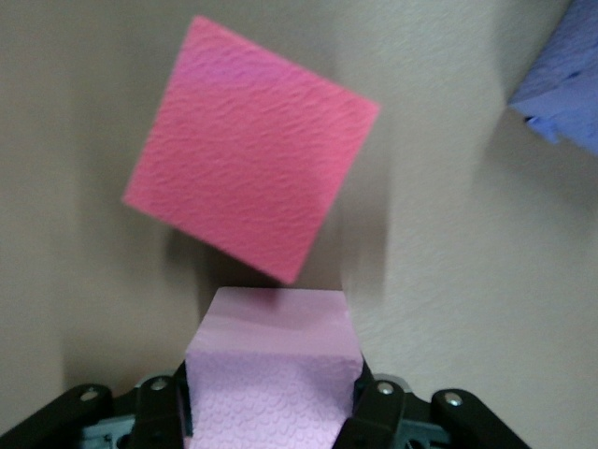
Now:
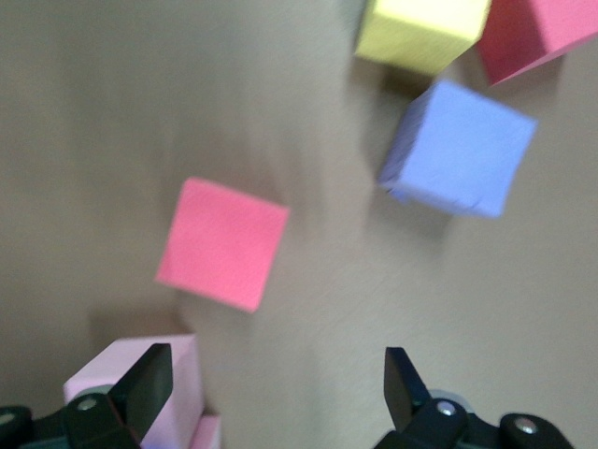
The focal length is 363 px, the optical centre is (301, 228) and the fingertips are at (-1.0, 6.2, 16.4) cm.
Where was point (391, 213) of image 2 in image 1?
[521, 161]
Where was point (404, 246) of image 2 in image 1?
[532, 216]
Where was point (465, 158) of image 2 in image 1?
out of view
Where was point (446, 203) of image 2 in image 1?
out of view
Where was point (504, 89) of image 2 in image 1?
out of view
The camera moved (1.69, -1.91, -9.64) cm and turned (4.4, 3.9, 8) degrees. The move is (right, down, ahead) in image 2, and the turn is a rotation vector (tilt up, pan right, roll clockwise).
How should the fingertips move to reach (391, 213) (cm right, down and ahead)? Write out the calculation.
Match in image 1: (521, 161)
Lens distortion: small
Corrected for the turn = (521, 161) rotated by (-4.4, -3.9, -8) degrees = (477, 165)
Parallax in x = 477 - 391 = 86 px
Pixels from centre = 477 - 301 = 176 px
Depth = (focal length * move right - pixels from centre * move ahead) / parallax = (363 * 1.69 - 176 * (-9.64)) / 86 = (613.47 - (-1696.64)) / 86 = 2310.11 / 86 = 26.9 cm
Right of the camera = (x - centre x) * depth / focal length = (391 - 301) * 26.9 / 363 = 6.7 cm
Down from the camera = (y - centre y) * depth / focal length = (213 - 228) * 26.9 / 363 = -1.1 cm
From the fingertips = (right, down, depth) - fingertips = (6.7, -1.1, 26.9) - (-1.0, 6.2, 16.4) = (7.7, -7.3, 10.5) cm
Between the fingers? no
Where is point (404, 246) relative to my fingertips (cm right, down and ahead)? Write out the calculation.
Match in image 1: (532, 216)
Lens distortion: small
Corrected for the turn = (532, 216) rotated by (-4.4, -3.9, -8) degrees = (496, 215)
Parallax in x = 496 - 404 = 92 px
Pixels from centre = 496 - 301 = 195 px
Depth = (focal length * move right - pixels from centre * move ahead) / parallax = (363 * 1.69 - 195 * (-9.64)) / 92 = (613.47 - (-1879.8)) / 92 = 2493.27 / 92 = 27.1 cm
Right of the camera = (x - centre x) * depth / focal length = (404 - 301) * 27.1 / 363 = 7.7 cm
Down from the camera = (y - centre y) * depth / focal length = (246 - 228) * 27.1 / 363 = 1.3 cm
From the fingertips = (right, down, depth) - fingertips = (7.7, 1.3, 27.1) - (-1.0, 6.2, 16.4) = (8.7, -4.9, 10.7) cm
Between the fingers? no
